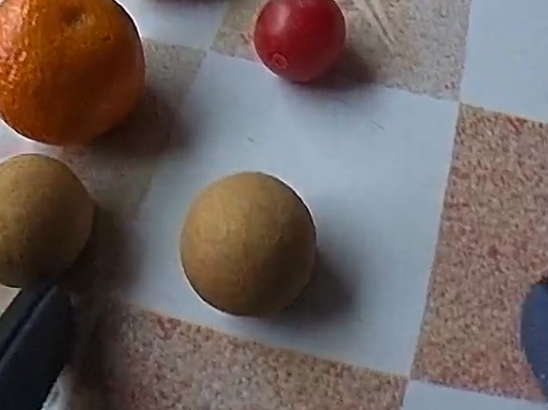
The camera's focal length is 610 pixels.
Input: The red cherry tomato at (301, 29) or the mandarin at (60, 46), which one is longer in real life?
Output: the mandarin
Input: In image coordinates, must the red cherry tomato at (301, 29) move up or down to reach the tan round fruit at (247, 241)?
Output: down
Input: Which way in the image, up or down, should the robot move the mandarin at (60, 46) to put it at the tan round fruit at (247, 241)?
Output: down
